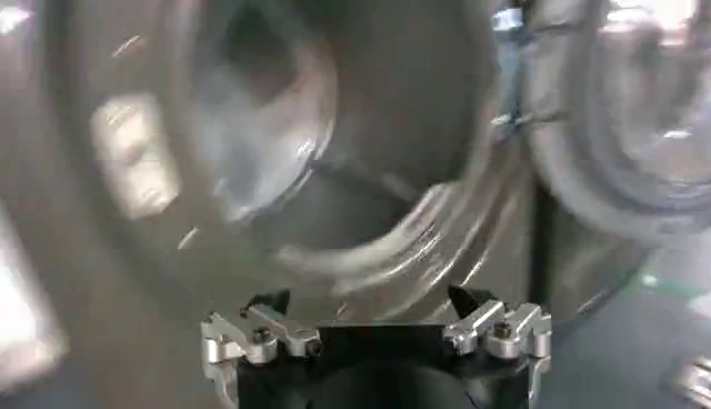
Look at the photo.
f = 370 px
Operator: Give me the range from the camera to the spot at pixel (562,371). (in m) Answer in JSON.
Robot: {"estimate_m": 0.732}
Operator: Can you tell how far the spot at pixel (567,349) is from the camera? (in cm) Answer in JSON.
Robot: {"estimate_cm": 78.6}
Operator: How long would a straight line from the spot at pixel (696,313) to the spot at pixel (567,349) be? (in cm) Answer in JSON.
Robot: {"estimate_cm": 31.9}
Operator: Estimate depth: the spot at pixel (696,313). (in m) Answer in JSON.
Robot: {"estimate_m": 0.822}
